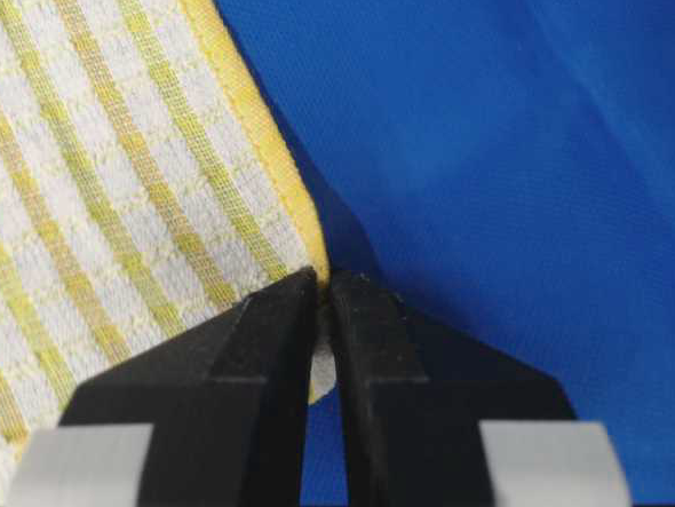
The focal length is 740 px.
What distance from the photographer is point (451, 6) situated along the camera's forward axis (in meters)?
0.170

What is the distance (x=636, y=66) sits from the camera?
0.560 feet

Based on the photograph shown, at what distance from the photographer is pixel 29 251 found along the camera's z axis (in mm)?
159

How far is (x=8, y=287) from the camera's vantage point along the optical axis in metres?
0.158

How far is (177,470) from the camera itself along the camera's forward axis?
0.070m

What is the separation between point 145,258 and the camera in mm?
161

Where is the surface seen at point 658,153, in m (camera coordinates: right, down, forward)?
(0.073, -0.023, 0.170)

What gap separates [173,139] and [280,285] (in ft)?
0.144

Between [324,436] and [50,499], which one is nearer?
[50,499]

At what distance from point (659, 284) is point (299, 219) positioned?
0.083 m

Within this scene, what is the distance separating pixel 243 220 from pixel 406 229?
0.036 m

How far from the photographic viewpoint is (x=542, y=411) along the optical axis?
0.080m

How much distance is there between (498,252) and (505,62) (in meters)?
0.043

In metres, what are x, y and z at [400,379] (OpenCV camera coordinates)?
(0.007, 0.015, 0.087)

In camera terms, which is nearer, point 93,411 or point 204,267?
point 93,411

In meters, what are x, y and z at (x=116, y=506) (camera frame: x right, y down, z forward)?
(-0.020, 0.023, 0.066)

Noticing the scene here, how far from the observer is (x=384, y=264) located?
0.541ft

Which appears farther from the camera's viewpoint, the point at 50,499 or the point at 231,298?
the point at 231,298

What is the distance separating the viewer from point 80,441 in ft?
0.241

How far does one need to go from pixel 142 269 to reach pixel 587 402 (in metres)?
0.101
